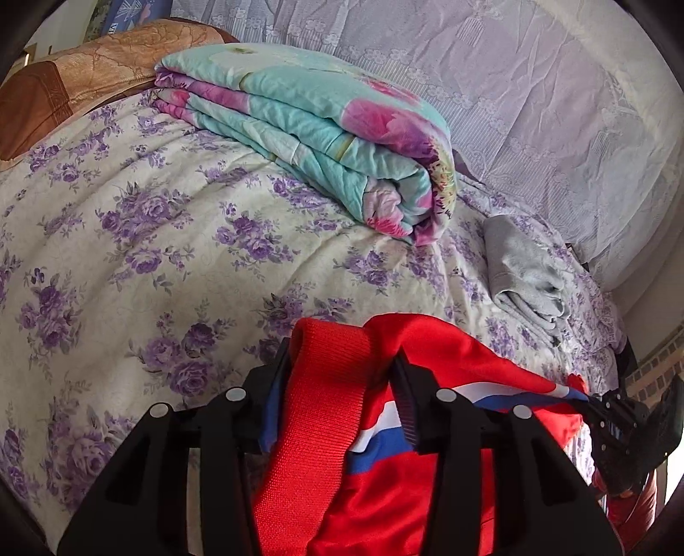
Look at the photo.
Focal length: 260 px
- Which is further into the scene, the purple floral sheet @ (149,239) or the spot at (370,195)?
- the spot at (370,195)
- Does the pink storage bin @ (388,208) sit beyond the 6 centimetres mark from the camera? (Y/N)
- not in the image
